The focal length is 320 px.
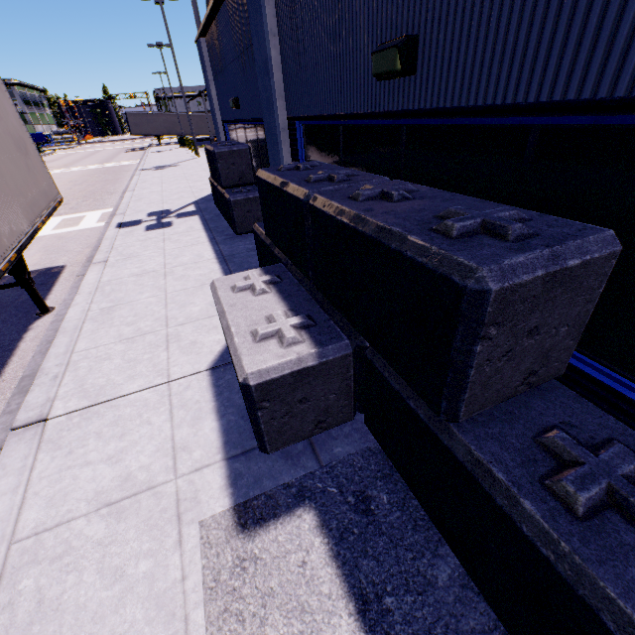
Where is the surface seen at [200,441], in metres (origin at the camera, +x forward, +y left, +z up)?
(3.17, 1.16, -1.23)

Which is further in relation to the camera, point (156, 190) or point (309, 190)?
point (156, 190)

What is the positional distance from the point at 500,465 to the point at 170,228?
9.90 meters

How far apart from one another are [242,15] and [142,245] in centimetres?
561

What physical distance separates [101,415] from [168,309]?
220 centimetres

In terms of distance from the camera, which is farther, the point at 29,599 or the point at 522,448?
the point at 29,599

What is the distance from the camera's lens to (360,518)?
252 cm

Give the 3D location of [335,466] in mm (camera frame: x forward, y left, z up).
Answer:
(2902, -168, -1365)

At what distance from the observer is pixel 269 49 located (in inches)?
213

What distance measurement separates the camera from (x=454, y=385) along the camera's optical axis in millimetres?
1676

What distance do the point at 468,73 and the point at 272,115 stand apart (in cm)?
467

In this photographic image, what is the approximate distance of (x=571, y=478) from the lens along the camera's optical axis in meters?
1.52

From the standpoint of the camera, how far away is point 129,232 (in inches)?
366

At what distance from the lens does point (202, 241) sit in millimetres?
8109

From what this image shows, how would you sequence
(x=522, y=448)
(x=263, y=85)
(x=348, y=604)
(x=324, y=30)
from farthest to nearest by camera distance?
(x=263, y=85) > (x=324, y=30) > (x=348, y=604) > (x=522, y=448)

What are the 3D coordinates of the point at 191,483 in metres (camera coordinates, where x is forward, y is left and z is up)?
(2.84, 1.12, -1.49)

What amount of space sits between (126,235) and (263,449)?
870cm

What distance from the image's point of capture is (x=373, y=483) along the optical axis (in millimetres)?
2748

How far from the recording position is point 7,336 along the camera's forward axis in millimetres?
5441

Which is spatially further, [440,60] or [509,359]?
[440,60]

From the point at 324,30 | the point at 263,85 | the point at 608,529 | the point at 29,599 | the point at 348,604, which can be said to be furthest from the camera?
the point at 263,85

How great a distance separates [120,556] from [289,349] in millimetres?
2021

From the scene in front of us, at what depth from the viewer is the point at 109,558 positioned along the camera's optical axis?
242 cm
